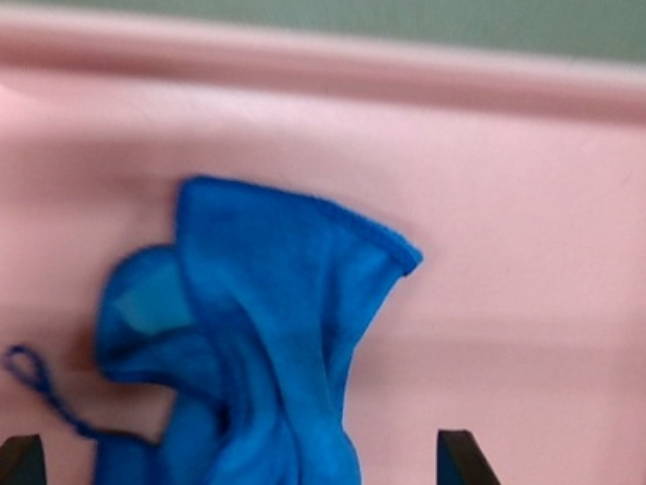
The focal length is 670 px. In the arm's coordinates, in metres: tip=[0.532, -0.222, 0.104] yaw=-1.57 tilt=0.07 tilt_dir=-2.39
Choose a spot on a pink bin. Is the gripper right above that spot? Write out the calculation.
Pink bin: pixel (556, 184)
Going straight down, the gripper lands at: (243, 328)
Error right in the image ≈ 0.131 m
Error up in the image ≈ 0.047 m
Image right, in the arm's axes = (cos(yaw), sin(yaw)) = (cos(-1.57), sin(-1.57)) = (0.001, -1.000)
Image up, in the arm's axes = (-sin(yaw), cos(yaw)) = (1.000, 0.001)
Move = error right × image right + error up × image up = 0.131 × (0.001, -1.000) + 0.047 × (1.000, 0.001) = (0.047, -0.131) m
New position = tip + move = (0.532, -0.222) + (0.047, -0.131) = (0.579, -0.353) m
Length of the move = √(0.047² + (-0.131)²) = 0.139 m
Lined up (within 0.02 m)? 0.139 ≥ 0.02, so no
